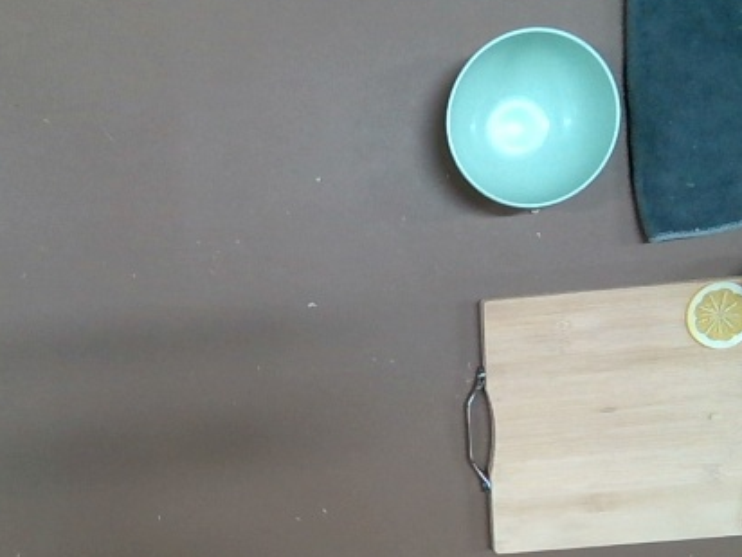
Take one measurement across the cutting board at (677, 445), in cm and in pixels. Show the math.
Actual size ≈ 23.8 cm
Edge pixels: (665, 284), (685, 539)
Size in pixels = sqrt((685 - 665)^2 + (539 - 284)^2) = 256 px
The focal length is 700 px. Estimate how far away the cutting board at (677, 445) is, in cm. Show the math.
Depth = focal length * actual size / size in pixels = 700 * 23.8 / 256 = 65.1 cm
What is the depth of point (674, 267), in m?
0.60
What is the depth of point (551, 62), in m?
0.55
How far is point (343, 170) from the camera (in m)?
0.59
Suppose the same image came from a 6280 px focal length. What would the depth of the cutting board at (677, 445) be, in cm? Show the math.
Depth = focal length * actual size / size in pixels = 6280 * 23.8 / 256 = 583.8 cm
